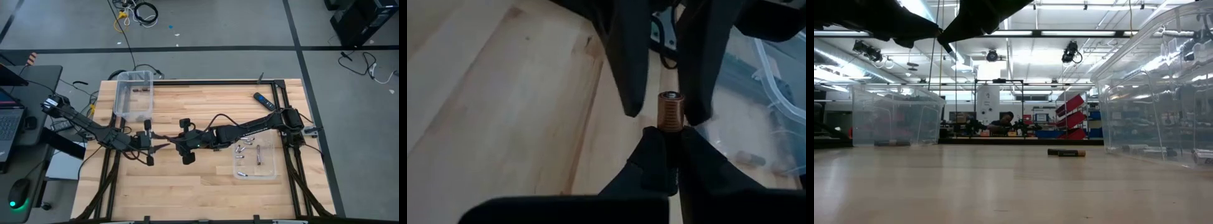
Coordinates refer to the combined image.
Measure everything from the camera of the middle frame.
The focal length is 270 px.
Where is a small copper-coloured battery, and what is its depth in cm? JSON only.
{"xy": [672, 110], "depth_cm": 9.9}
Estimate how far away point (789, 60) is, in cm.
46.6
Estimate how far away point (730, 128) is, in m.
0.438
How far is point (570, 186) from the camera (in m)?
0.267
